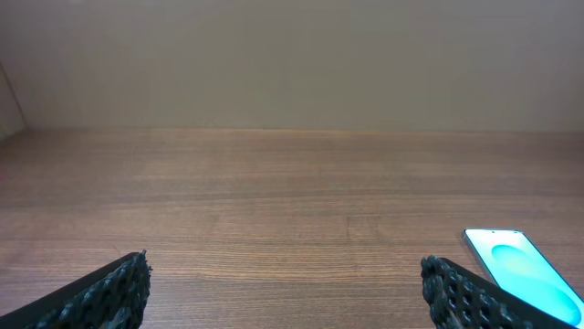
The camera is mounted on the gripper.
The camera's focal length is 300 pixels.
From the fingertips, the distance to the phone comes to 32cm.
